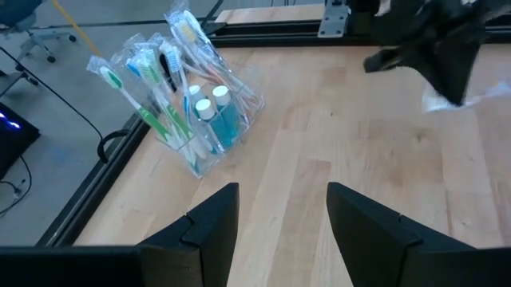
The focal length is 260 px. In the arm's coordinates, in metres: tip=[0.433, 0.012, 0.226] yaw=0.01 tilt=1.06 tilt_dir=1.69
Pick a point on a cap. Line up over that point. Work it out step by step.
Cap: at (204, 108)
Spot straight below the gripper: below the picture
Error right in the picture ≈ -0.113 m
Error up in the picture ≈ 0.219 m
Picture right, in the arm's axes = (cos(yaw), sin(yaw)) = (cos(0.01), sin(0.01)) = (1.000, 0.010)
Picture up, in the arm's axes = (-sin(yaw), cos(yaw)) = (-0.010, 1.000)
Move = error right × picture right + error up × picture up = -0.113 × (1.000, 0.010) + 0.219 × (-0.010, 1.000) = (-0.115, 0.218) m
New position = tip + move = (0.433, 0.012) + (-0.115, 0.218) = (0.318, 0.230) m
Length of the move = √((-0.115)² + 0.218²) = 0.246 m
Lined up before moving (within 0.02 m)? 0.246 ≥ 0.02, so no
